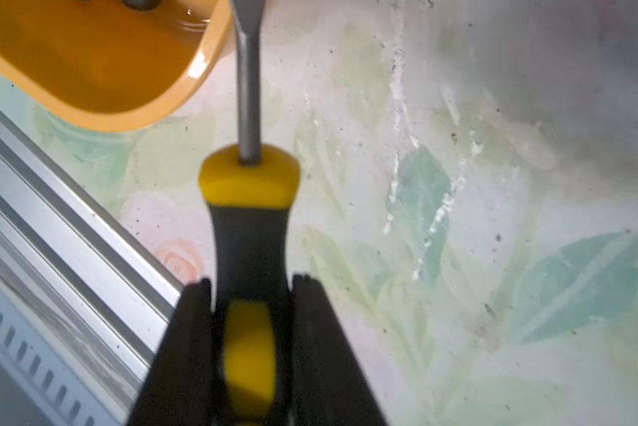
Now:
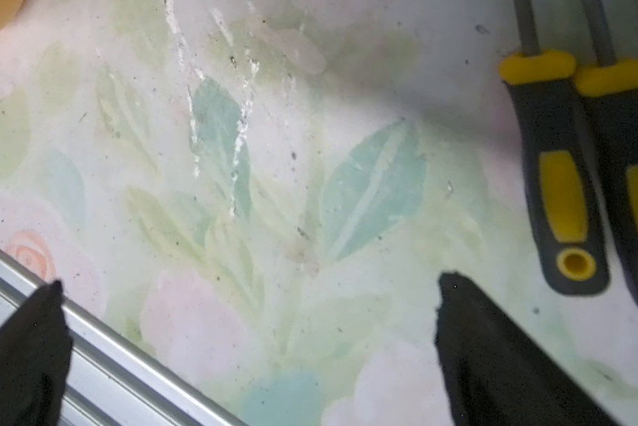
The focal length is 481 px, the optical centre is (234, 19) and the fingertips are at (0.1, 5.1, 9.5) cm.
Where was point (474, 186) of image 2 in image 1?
out of view
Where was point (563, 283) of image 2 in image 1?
out of view
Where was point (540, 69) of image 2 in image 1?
out of view
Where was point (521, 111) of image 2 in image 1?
out of view
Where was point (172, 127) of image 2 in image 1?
[371, 182]
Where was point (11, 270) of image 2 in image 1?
[155, 273]
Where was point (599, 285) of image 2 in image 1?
out of view
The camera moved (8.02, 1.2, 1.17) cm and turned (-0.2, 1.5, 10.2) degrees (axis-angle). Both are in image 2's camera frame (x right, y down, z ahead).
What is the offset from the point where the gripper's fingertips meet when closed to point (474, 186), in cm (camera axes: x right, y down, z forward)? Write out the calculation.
In image 1: out of view, so can't triangulate
Depth ≈ 14.1 cm
Right of the camera ≈ 7.0 cm
Down from the camera ≈ 4.6 cm
From the fingertips = (right, down, depth) − fingertips = (7.0, 4.6, 14.1) − (0.1, 5.1, 9.5) = (6.9, -0.5, 4.6) cm
Is that point where the fingertips would close? no
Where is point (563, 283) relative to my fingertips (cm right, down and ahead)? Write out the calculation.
In image 1: out of view, so can't triangulate
Depth ≈ 12.5 cm
Right of the camera ≈ 8.6 cm
Down from the camera ≈ 6.4 cm
From the fingertips = (right, down, depth) − fingertips = (8.6, 6.4, 12.5) − (0.1, 5.1, 9.5) = (8.5, 1.3, 3.0) cm
Is that point where the fingertips would close? no
